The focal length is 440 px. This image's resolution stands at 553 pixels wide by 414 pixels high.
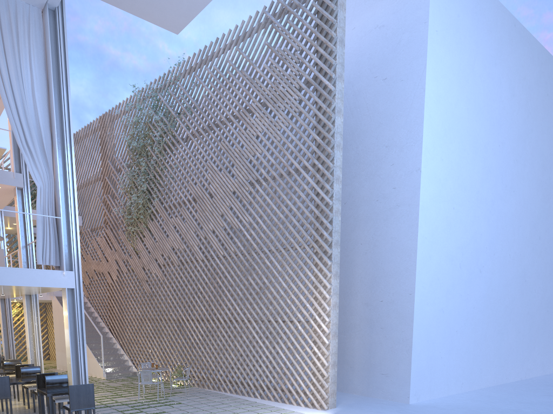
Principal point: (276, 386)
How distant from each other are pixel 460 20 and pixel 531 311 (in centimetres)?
400

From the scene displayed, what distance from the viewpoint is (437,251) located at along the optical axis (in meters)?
4.98

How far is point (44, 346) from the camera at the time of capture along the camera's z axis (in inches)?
387

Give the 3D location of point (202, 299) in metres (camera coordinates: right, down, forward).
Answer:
(-0.96, -1.11, 5.77)

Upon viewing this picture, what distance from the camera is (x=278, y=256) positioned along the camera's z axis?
15.7 feet

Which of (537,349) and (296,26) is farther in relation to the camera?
(537,349)

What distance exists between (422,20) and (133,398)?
4.98 meters

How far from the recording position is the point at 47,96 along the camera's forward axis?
4.20 meters

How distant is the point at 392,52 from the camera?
472 cm

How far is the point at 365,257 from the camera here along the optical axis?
17.2 ft

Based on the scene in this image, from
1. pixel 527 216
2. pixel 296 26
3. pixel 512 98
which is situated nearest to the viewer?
pixel 296 26

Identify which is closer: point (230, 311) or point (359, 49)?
point (359, 49)

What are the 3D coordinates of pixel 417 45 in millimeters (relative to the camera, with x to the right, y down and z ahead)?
(1430, -3446, 4498)

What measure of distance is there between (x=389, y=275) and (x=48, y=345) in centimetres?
776

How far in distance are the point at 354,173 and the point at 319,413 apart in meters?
2.93

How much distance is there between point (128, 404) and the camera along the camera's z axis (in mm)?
4846

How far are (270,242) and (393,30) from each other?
2532 mm

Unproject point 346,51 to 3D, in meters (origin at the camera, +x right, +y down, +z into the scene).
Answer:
(0.82, -3.89, 5.16)

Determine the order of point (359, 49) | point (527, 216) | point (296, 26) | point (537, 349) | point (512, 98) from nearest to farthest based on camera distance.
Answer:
point (296, 26), point (359, 49), point (512, 98), point (527, 216), point (537, 349)

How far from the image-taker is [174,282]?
6272 mm

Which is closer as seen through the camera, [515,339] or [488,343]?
[488,343]

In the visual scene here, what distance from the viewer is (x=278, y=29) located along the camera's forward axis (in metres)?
4.46

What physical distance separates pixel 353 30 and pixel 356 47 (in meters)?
0.20
